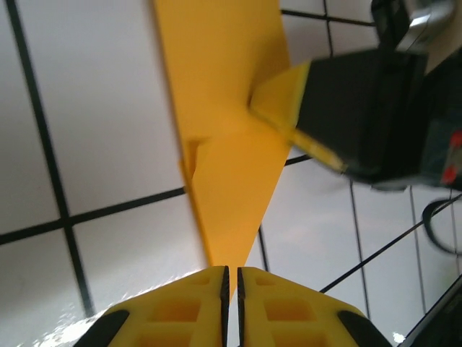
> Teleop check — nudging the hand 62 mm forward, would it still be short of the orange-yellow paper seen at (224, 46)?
yes
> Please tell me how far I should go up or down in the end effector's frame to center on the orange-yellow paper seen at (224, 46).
up 66 mm
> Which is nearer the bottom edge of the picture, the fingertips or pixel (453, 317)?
pixel (453, 317)
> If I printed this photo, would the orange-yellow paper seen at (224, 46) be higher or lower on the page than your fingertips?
higher
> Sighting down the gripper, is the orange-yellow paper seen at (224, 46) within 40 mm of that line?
no
